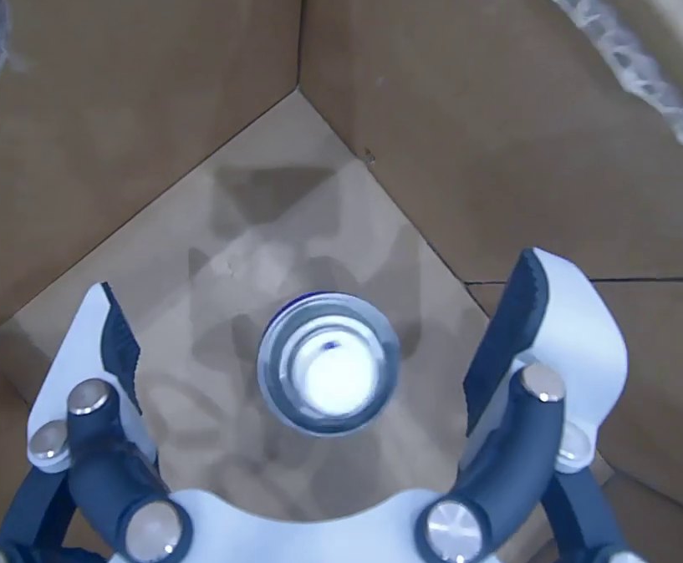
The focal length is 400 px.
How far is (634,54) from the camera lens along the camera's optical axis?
77 millimetres

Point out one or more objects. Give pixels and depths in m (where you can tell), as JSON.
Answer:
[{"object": "container", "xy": [328, 364]}, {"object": "box", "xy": [151, 117], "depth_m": 0.144}]

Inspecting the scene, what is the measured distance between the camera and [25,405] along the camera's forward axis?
198 millimetres

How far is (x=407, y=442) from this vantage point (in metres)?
0.22

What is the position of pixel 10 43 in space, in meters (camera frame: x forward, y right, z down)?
(0.081, -0.077, -0.055)

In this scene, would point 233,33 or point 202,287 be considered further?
point 202,287

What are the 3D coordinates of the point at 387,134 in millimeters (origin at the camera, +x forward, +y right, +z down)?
(178, 19, -64)

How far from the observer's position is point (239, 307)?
210 millimetres

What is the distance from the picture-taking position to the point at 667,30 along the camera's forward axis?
71 millimetres

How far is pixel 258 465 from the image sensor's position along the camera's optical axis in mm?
211

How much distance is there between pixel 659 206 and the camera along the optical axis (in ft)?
0.32

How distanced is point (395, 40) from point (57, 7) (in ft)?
0.32

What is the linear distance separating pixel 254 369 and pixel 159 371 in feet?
0.16

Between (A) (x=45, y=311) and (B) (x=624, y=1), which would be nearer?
(B) (x=624, y=1)

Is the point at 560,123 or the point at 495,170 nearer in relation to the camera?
the point at 560,123

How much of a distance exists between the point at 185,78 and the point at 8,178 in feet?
0.22

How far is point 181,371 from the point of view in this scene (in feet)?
0.67

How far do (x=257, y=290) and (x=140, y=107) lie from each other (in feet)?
0.35
